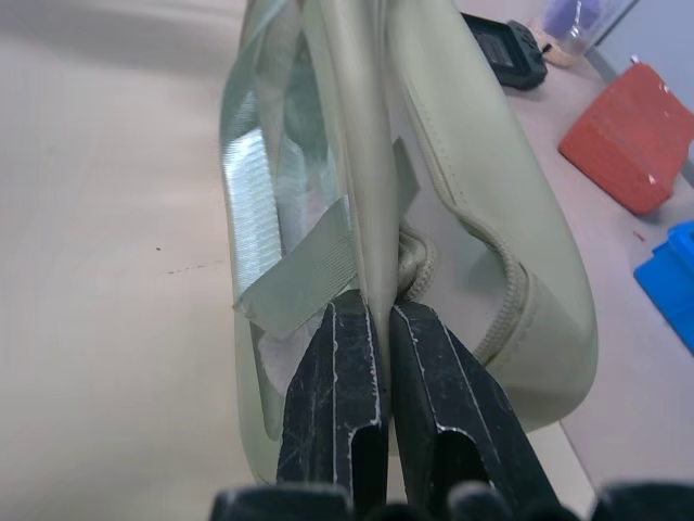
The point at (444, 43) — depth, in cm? 13.2 cm.
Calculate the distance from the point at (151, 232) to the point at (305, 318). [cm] I'd say 16.7 cm.
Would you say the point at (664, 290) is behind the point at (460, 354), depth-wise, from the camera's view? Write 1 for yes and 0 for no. 1
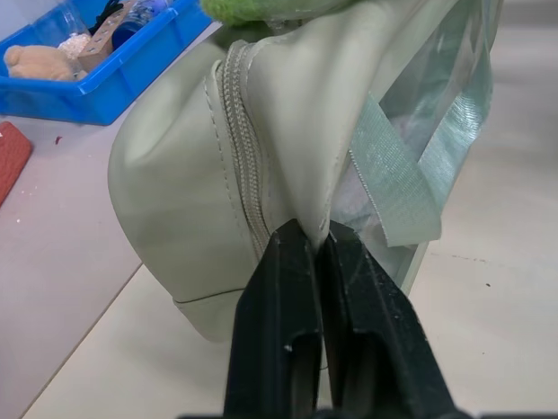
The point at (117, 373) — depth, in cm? 21.4 cm.
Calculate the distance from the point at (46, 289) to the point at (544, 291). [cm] I'd say 33.6 cm.
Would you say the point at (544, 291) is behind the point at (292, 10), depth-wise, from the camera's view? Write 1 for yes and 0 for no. 1
